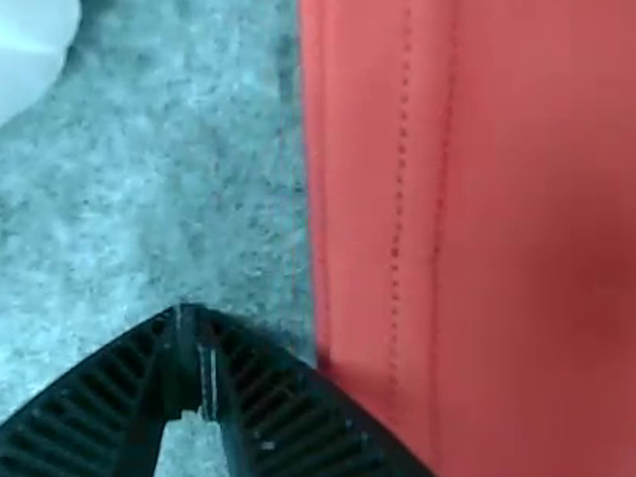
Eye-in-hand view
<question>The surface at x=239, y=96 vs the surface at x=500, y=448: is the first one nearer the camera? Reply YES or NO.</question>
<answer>YES</answer>
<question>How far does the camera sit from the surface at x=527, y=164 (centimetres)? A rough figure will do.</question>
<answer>11 centimetres</answer>
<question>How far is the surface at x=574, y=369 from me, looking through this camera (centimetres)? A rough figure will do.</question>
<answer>12 centimetres</answer>
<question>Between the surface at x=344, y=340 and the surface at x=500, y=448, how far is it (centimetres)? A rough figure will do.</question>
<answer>3 centimetres</answer>
